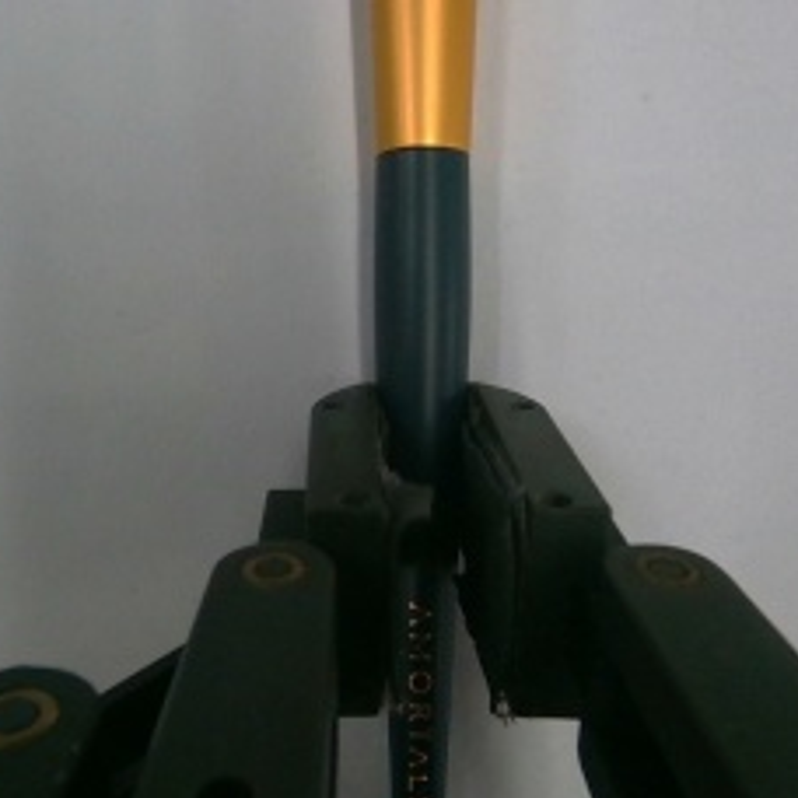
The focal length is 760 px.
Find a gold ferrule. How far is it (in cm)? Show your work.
Pixel: (425, 71)
Opposite edges: (376, 77), (470, 77)
Apparent size = 470 - 376 = 94 px
Real size ≈ 1.0 cm
Depth = focal length * real size / apparent size = 760 * 1.0 / 94 = 8.1 cm
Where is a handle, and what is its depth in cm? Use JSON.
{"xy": [425, 316], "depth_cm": 8.5}
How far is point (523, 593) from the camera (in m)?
0.071
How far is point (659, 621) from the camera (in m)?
0.060
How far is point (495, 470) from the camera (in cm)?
7.8
